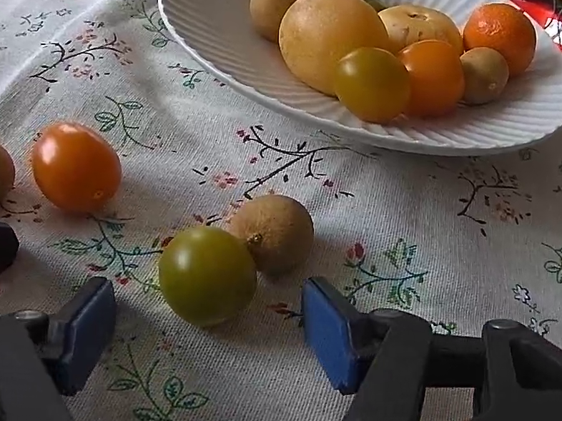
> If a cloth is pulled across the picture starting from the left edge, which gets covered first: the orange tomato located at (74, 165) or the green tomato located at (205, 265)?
the orange tomato
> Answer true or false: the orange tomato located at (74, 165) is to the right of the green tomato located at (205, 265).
false
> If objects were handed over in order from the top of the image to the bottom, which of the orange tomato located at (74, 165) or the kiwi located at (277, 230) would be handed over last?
the kiwi
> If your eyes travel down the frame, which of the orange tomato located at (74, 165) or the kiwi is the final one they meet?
the kiwi
